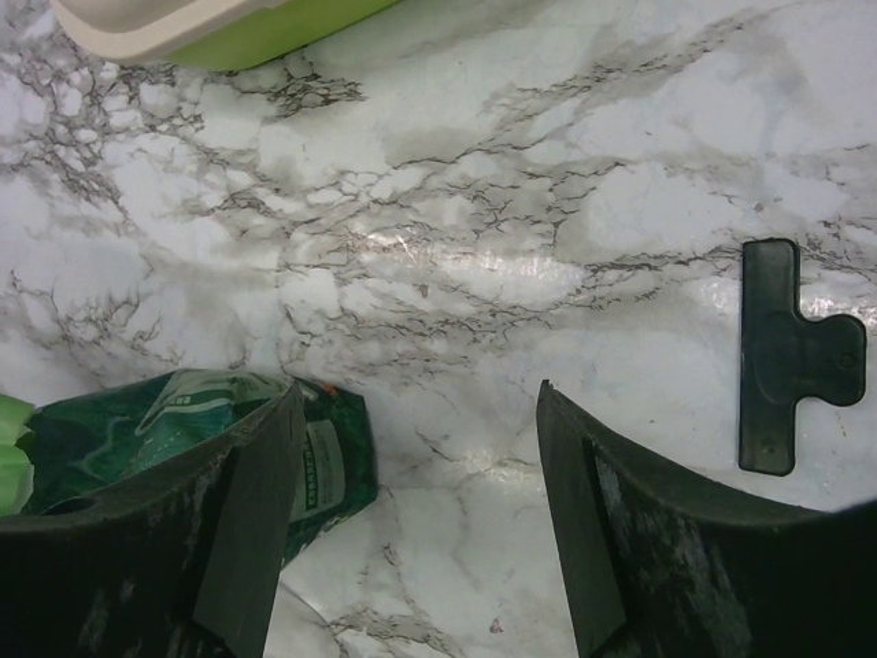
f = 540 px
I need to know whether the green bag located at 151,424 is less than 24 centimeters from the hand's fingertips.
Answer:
Yes
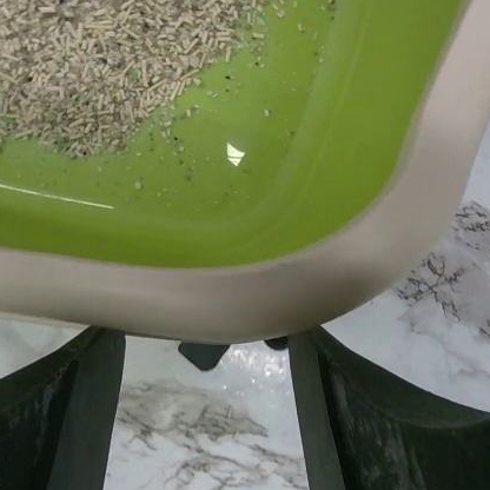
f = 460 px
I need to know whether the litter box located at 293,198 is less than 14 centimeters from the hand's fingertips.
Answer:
Yes
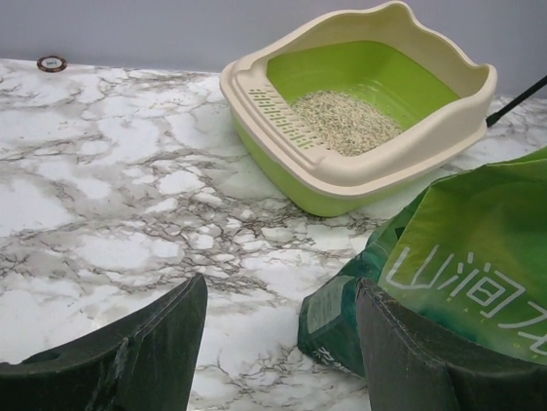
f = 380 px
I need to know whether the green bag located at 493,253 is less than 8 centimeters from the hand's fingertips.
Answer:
No
